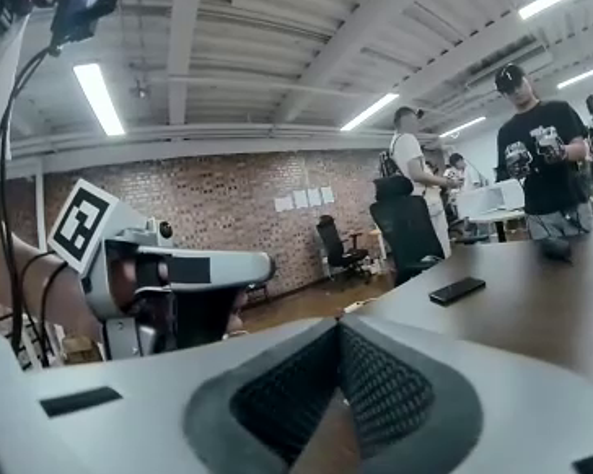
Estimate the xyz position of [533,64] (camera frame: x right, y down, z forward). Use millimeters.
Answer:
(3473, -2479, 2061)

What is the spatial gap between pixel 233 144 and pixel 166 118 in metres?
1.10

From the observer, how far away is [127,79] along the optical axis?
223.4 centimetres

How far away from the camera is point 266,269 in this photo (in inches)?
7.64

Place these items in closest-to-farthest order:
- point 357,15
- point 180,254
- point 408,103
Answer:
1. point 180,254
2. point 357,15
3. point 408,103

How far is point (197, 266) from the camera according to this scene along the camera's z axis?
18.4 centimetres

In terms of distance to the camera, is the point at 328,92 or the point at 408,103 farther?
the point at 408,103

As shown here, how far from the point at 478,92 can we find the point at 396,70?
165.3cm

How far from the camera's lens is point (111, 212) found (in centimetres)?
18.2

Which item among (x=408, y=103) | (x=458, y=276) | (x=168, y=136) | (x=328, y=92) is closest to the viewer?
(x=458, y=276)

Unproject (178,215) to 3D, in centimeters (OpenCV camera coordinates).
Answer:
(-171.1, -27.2, 346.8)

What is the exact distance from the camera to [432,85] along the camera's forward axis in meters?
2.87

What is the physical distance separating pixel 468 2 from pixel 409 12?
2.326ft

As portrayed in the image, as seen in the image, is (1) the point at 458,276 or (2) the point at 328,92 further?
(2) the point at 328,92

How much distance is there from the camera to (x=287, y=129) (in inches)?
149.63

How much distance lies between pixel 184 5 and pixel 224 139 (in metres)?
2.52

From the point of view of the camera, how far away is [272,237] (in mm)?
4024

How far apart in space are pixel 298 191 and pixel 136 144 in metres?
2.68

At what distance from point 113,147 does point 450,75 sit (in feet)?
16.27

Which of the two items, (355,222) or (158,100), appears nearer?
(158,100)

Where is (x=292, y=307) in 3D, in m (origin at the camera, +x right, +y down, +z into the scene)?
(-0.067, 0.985, 3.480)

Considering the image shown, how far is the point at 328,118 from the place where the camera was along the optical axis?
14.197 ft

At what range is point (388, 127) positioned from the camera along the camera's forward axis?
15.618 ft
